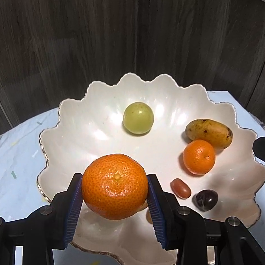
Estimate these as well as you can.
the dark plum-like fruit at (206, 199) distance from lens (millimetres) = 172
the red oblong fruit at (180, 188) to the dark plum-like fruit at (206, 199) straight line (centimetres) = 3.6
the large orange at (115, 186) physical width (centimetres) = 4.1
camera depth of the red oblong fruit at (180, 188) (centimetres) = 19.4
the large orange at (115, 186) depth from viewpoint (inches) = 3.7
